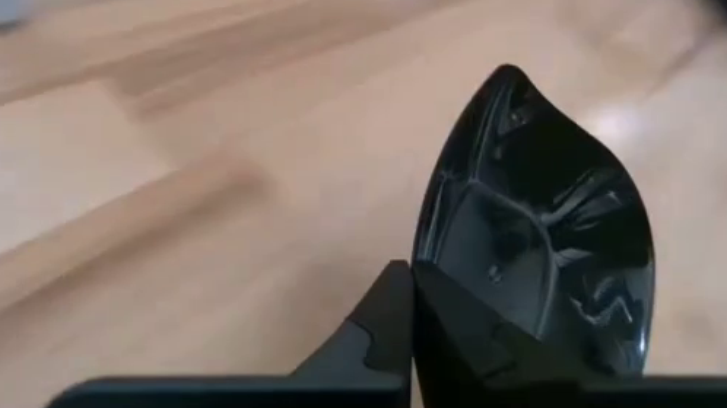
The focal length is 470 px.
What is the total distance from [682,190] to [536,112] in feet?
0.670

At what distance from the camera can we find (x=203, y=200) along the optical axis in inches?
6.15

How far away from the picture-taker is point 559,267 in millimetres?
131

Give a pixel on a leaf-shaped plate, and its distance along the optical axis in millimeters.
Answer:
(540, 258), 130 millimeters

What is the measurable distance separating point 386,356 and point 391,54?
7.25 inches

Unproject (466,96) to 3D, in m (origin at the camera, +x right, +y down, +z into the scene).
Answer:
(0.051, -0.053, 0.233)

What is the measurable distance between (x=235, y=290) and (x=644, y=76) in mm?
311

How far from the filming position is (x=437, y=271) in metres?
0.097

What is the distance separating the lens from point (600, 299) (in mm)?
133

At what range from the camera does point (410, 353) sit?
0.066 m

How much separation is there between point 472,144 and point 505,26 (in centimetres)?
18.1

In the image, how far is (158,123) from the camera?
0.161m

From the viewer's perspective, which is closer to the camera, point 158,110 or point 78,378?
point 78,378

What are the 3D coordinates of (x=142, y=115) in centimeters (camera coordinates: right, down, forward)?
(-7.4, -3.0, 15.9)

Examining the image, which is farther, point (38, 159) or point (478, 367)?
point (38, 159)

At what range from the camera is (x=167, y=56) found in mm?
173

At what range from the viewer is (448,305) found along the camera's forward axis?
80 mm

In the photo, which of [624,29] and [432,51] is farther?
[624,29]
